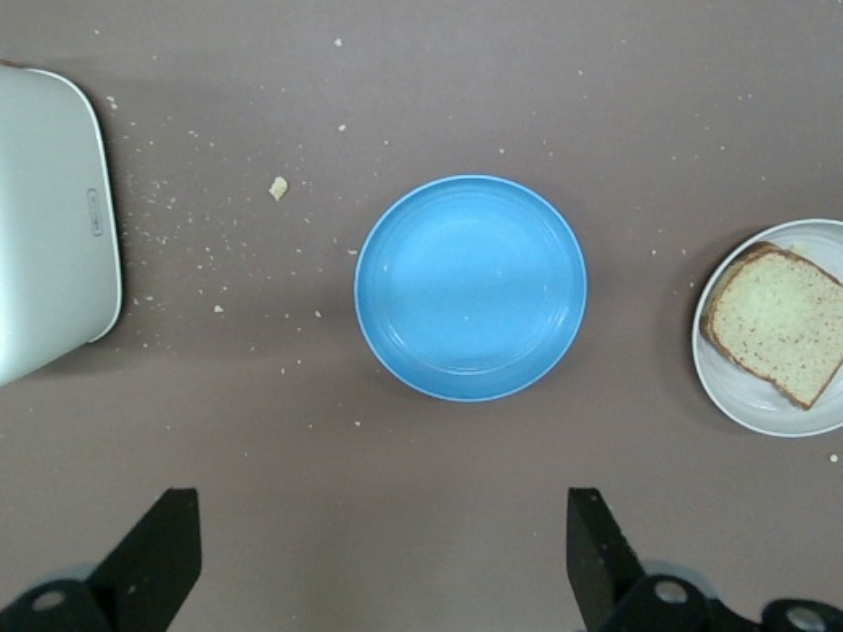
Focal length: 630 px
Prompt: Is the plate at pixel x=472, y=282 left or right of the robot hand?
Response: Right.

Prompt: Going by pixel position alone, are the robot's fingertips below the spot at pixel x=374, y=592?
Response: No.

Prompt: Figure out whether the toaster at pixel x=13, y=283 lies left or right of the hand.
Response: Left.

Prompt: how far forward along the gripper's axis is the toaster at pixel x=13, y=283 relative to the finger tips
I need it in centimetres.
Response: 23.7 centimetres.

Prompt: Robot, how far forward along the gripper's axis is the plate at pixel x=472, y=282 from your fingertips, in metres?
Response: 0.387 metres.

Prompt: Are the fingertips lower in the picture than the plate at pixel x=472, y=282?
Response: Yes.

